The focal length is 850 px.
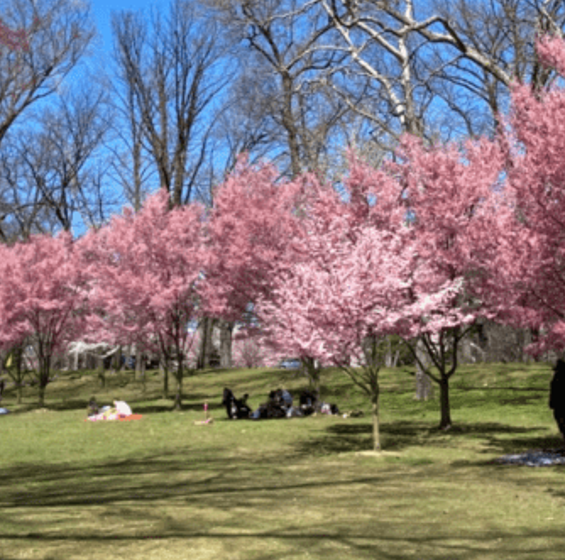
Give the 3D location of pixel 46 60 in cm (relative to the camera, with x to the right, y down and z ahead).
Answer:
(-980, -929, 3700)

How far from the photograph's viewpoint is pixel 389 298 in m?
15.3

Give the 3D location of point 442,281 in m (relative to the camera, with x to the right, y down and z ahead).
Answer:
(3.36, 0.03, 17.51)

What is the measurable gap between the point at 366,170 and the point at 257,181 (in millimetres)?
9189

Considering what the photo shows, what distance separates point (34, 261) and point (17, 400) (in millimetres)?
6388

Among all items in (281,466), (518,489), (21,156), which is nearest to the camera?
(518,489)

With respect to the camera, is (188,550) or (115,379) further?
(115,379)

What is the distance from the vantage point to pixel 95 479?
13.3m

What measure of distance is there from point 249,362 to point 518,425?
3539cm

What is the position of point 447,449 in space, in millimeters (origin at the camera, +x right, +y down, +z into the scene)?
(3199, 3257, 16224)

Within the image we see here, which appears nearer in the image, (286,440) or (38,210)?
(286,440)

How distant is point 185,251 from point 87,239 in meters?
10.0

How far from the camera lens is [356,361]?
52.5ft

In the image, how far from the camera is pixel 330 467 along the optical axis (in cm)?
1408

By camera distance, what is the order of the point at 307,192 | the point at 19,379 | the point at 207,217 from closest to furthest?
the point at 307,192, the point at 207,217, the point at 19,379

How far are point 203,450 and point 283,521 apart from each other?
301 inches

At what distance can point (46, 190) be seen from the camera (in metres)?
55.1

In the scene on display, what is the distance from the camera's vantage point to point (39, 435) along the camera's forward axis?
2102 cm

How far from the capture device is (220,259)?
1146 inches

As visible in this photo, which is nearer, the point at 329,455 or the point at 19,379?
the point at 329,455

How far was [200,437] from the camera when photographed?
19.7 meters

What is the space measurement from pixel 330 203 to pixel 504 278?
26.4 ft

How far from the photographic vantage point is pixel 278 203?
29.9 meters
